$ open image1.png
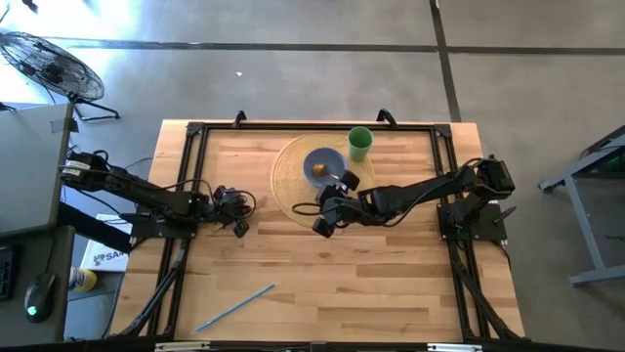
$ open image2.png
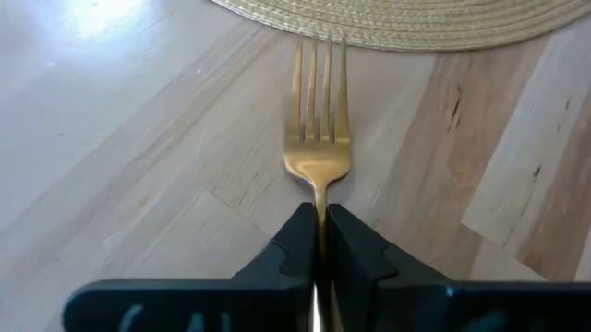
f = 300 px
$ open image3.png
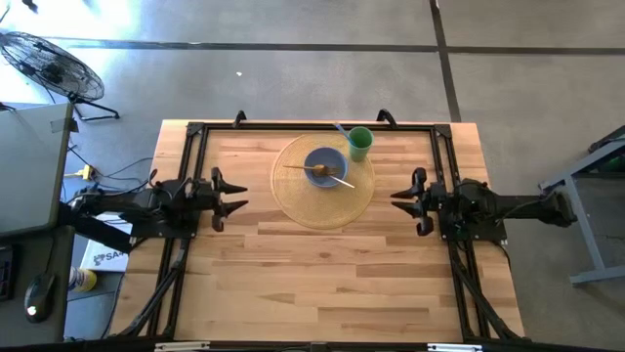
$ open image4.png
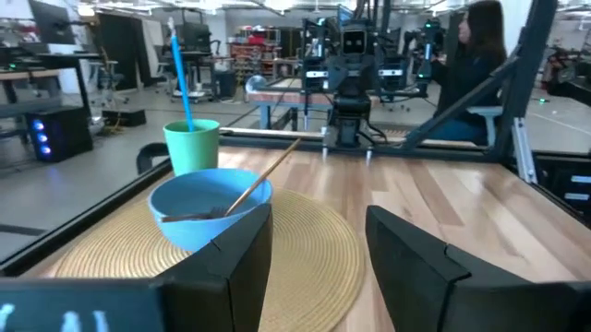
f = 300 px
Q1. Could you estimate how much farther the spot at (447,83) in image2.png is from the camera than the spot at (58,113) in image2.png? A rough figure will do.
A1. Approx. 22 mm

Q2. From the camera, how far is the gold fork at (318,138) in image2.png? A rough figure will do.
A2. Approx. 127 mm

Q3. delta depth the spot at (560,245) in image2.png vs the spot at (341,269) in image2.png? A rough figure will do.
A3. Approx. 39 mm

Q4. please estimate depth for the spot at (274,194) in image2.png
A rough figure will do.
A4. Approx. 119 mm

